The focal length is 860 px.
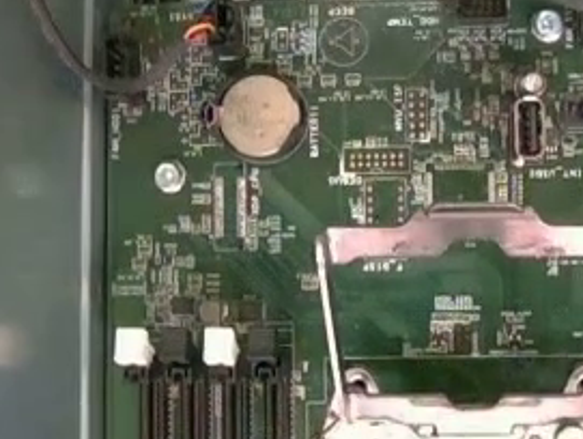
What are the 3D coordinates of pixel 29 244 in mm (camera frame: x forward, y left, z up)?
(193, 55, -5)

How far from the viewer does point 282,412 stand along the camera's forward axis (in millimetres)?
211

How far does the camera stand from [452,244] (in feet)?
0.66

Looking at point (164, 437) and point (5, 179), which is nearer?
point (5, 179)

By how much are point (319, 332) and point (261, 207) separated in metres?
0.03

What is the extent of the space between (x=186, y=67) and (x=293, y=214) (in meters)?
0.05

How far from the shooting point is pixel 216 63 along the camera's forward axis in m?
0.22

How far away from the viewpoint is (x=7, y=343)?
18.5 centimetres

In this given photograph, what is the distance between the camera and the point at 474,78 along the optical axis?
0.675 feet

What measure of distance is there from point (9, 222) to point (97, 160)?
4.1 cm

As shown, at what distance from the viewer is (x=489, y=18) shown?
0.20 meters

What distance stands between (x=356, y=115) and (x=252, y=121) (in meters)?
0.03

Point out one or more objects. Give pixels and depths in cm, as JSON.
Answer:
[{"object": "cpu cover", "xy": [478, 224], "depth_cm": 19.9}]

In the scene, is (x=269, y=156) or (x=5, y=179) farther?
(x=269, y=156)

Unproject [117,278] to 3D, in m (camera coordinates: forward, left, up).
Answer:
(0.223, 0.042, -0.014)

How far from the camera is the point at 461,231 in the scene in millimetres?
199

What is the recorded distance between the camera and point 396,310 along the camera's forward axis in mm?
209
